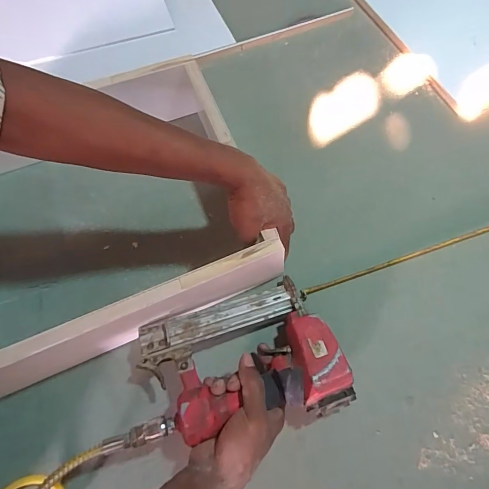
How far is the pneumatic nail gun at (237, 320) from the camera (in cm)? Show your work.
Edges: (173, 423), (348, 361)
True size ≈ 22.2 cm
Size in the image = √((348 - 173)² + (423 - 361)²) = 186 px
Focal length ≈ 370 px
Depth = focal length × true size / size in the image = 370 × 22.2 / 186 = 44.2 cm
